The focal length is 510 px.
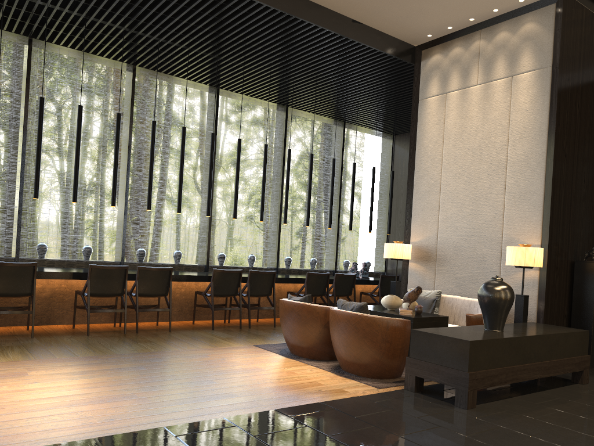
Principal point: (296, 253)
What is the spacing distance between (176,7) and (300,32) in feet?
5.13

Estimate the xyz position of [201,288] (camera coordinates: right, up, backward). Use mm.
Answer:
(-1437, -525, -7733)

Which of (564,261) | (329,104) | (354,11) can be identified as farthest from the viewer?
(329,104)

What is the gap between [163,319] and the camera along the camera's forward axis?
291 inches

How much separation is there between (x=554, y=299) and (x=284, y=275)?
14.7ft

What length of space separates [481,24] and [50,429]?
6.52 meters

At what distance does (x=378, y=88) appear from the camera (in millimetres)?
8591

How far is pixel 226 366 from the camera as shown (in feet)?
15.9

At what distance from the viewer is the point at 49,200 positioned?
7.60m

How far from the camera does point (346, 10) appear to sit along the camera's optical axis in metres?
6.45

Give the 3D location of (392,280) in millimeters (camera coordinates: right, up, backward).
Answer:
(1681, -471, -9044)

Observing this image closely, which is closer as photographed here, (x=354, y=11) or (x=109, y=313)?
(x=354, y=11)

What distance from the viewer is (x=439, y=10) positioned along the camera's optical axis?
248 inches

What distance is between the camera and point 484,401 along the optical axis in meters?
4.12

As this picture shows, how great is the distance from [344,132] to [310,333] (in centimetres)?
662

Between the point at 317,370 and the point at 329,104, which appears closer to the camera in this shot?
the point at 317,370

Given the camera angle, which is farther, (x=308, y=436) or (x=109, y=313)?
(x=109, y=313)

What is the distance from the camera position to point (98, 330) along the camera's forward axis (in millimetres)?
6334

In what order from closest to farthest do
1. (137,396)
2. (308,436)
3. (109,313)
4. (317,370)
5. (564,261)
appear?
(308,436), (137,396), (317,370), (564,261), (109,313)

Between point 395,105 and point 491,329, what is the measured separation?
6044mm

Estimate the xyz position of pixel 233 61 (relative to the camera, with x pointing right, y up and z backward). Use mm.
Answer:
(-961, 2895, -7767)

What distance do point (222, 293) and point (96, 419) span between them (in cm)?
399

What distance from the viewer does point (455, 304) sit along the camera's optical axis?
6.34m
